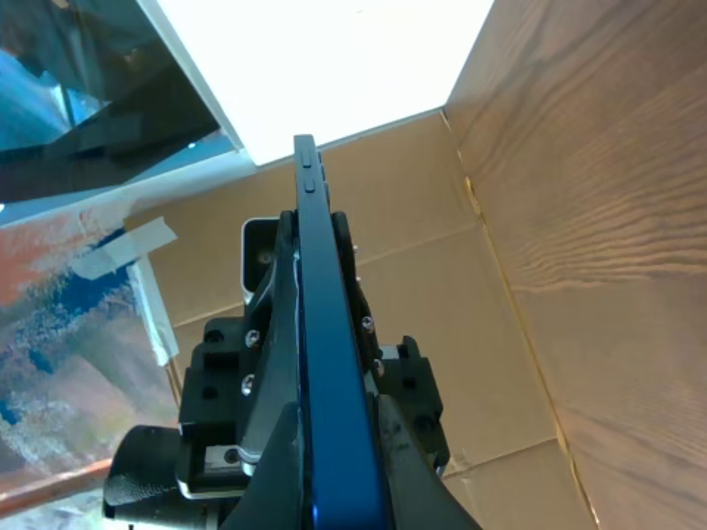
**Question:** Could you figure out which of point (x=268, y=78) and point (x=49, y=265) is farther away? Answer in a sentence.
**Answer:** Measured from the camera, the farther of point (x=268, y=78) and point (x=49, y=265) is point (x=49, y=265).

**Question:** Compute the depth of point (x=230, y=202) in camera coordinates. Answer in a sentence.
**Answer:** The picture puts point (x=230, y=202) at a depth of 82.8 centimeters.

**Question:** Depth check: is point (x=102, y=39) in front of point (x=567, y=452) from the camera's point of view? (Y/N)
**Answer:** Y

**Question:** how about point (x=89, y=412), is it farther than 200 centimeters from the camera
(Y/N)
**Answer:** N

